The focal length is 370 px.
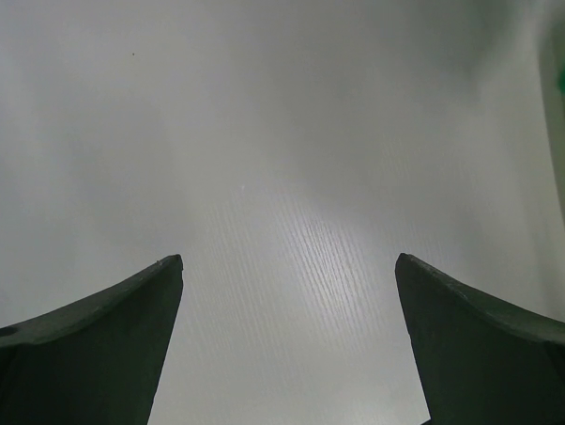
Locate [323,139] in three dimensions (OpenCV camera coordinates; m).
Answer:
(0.036, -0.064, 0.318)

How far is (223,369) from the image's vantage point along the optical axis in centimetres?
30.4

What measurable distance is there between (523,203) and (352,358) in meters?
0.25

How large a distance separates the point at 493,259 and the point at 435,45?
227mm

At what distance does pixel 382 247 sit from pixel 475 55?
21.6 cm

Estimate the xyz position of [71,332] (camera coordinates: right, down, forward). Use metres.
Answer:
(-0.043, 0.025, 0.075)

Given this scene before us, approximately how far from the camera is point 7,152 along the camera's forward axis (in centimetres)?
25.5

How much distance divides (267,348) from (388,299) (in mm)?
123

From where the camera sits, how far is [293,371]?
1.056ft

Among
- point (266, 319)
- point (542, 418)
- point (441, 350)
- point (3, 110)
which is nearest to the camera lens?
point (542, 418)

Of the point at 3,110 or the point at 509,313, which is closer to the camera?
the point at 509,313

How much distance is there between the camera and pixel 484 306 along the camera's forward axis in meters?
0.09

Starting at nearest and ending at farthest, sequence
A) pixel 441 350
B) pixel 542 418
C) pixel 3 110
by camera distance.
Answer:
pixel 542 418 < pixel 441 350 < pixel 3 110

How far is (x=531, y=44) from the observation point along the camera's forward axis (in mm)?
380

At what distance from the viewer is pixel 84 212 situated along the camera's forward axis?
27.0cm

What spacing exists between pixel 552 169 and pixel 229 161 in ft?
1.19

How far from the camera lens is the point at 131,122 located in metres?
0.28

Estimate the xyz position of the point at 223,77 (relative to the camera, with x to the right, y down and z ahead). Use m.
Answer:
(-0.047, -0.108, 0.292)

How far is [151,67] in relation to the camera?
0.910ft

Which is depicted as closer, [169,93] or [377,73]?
[169,93]

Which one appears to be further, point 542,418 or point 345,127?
point 345,127

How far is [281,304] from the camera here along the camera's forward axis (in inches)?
12.41

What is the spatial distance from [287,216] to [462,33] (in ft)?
0.83
